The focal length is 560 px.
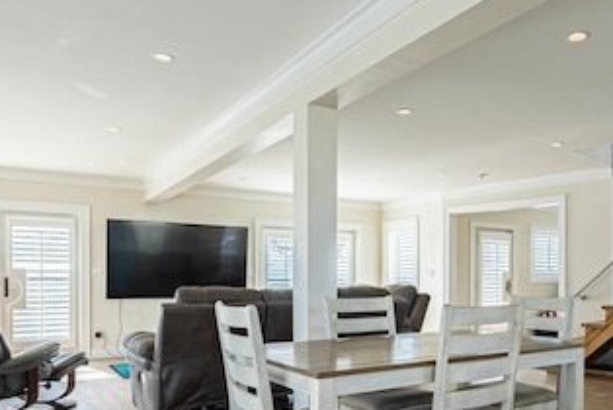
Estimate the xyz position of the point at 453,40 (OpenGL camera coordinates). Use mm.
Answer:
(740, 798, -2774)

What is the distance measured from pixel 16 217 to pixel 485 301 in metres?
6.97

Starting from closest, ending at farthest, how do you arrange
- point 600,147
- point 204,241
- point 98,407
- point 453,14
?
point 453,14, point 98,407, point 600,147, point 204,241

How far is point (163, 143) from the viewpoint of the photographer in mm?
6501

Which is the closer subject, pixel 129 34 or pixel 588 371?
pixel 129 34

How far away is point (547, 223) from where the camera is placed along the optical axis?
985cm

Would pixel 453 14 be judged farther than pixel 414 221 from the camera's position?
No

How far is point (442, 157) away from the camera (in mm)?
6439

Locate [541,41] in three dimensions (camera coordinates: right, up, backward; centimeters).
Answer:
(140, 96, -324)

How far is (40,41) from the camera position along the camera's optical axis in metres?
3.94

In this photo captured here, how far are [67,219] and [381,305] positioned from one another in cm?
619

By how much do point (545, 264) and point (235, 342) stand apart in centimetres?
884

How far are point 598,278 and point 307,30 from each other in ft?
16.1

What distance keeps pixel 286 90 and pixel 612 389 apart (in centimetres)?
413

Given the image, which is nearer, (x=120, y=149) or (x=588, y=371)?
(x=588, y=371)

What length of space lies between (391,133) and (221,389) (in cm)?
287

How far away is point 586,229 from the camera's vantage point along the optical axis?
659 cm

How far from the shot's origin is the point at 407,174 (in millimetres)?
7602

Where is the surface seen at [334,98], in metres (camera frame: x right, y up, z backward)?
(0.21, 0.66, -3.71)

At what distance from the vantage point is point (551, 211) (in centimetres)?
993

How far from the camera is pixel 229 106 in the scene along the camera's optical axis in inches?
199

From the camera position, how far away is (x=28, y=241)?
8.10 meters

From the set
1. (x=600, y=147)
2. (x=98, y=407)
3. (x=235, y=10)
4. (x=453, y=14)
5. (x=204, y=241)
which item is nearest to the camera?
(x=453, y=14)
